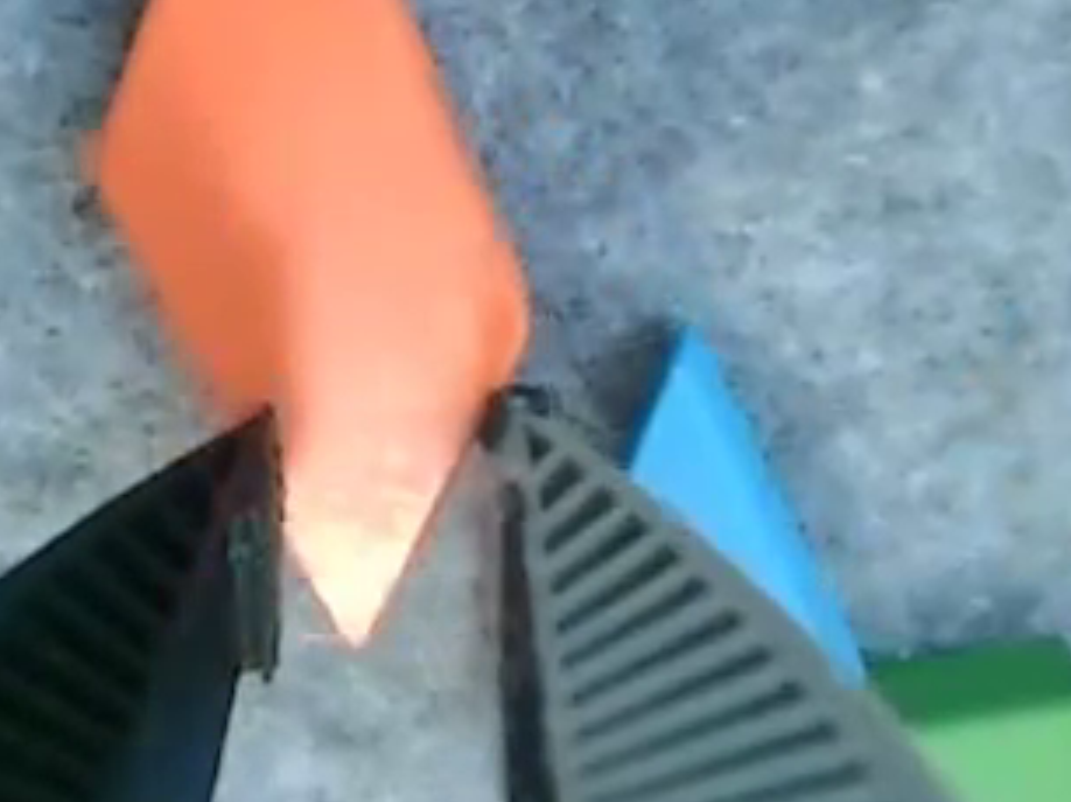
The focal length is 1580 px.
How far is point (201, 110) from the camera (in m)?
0.111
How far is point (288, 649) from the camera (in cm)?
14.2
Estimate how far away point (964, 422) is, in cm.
12.5
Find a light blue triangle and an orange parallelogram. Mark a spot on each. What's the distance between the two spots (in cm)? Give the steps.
Light blue triangle: at (729, 492), depth ≈ 12.0 cm
Orange parallelogram: at (299, 208), depth ≈ 11.4 cm
Difference in the image plane ≈ 3.9 cm
Depth difference = 12.0 − 11.4 = 0.6 cm
Distance = √(difference in the image plane² + depth difference²) = √(3.9² + 0.6²) = 3.9 cm
